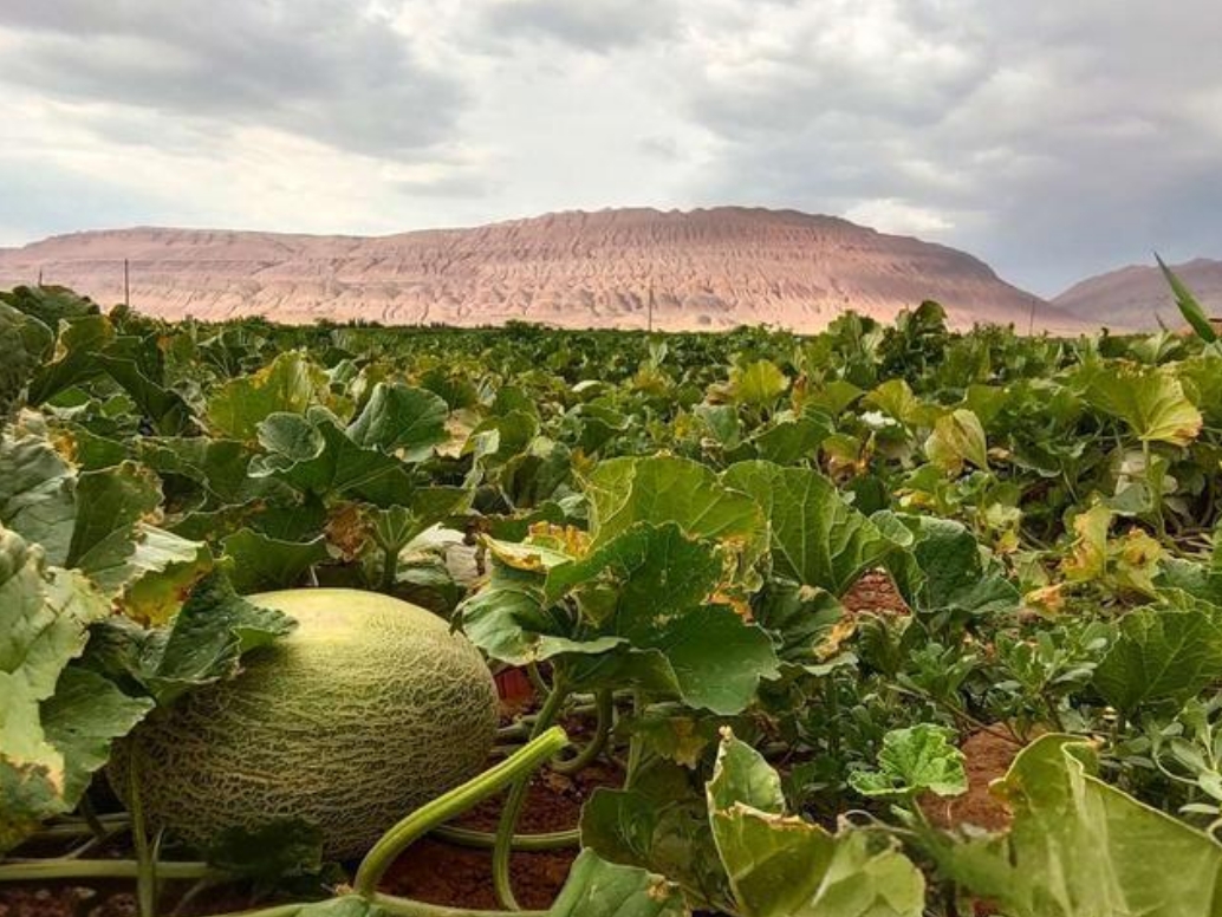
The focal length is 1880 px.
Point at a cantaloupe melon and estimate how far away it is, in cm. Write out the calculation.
Pixel: (323, 726)
Endpoints: (117, 791), (488, 670)
Size in the image = sqrt((488 - 117)**2 + (791 - 670)**2) = 390 px
True size ~ 25.3 cm
Depth = focal length * true size / size in the image = 1880 * 25.3 / 390 = 122.0 cm
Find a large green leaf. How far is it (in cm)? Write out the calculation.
Pixel: (625, 615)
Endpoints: (481, 591), (775, 651)
Size in the image = sqrt((775 - 481)**2 + (651 - 591)**2) = 300 px
True size ~ 17.0 cm
Depth = focal length * true size / size in the image = 1880 * 17.0 / 300 = 106.5 cm
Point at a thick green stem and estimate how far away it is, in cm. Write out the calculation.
Pixel: (519, 801)
Endpoints: (498, 902), (559, 671)
Size in the image = sqrt((559 - 498)**2 + (902 - 671)**2) = 239 px
True size ~ 14.6 cm
Depth = focal length * true size / size in the image = 1880 * 14.6 / 239 = 114.8 cm
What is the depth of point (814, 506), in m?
1.21
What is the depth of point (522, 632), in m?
1.07
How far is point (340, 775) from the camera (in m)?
1.21
